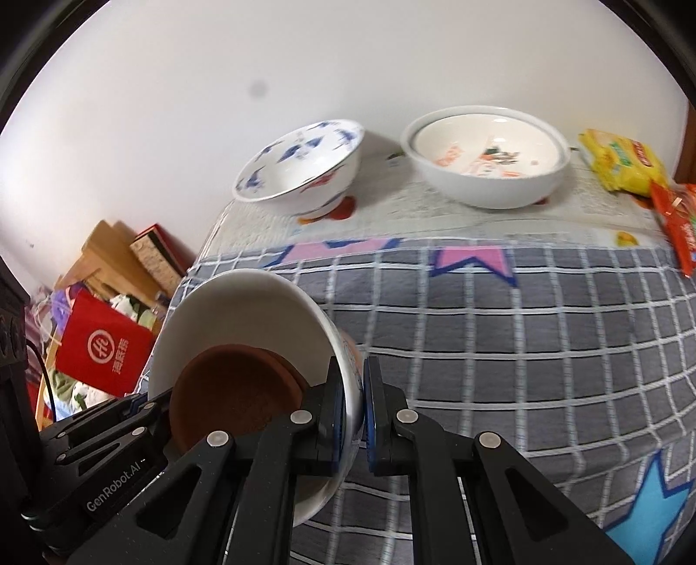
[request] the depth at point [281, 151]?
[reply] 0.359 m
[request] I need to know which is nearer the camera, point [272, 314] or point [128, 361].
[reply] point [272, 314]
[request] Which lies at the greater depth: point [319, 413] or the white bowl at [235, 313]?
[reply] the white bowl at [235, 313]
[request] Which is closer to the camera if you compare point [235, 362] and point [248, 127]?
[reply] point [235, 362]
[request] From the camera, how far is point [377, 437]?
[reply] 0.071 m
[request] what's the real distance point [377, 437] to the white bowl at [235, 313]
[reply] 0.105 m
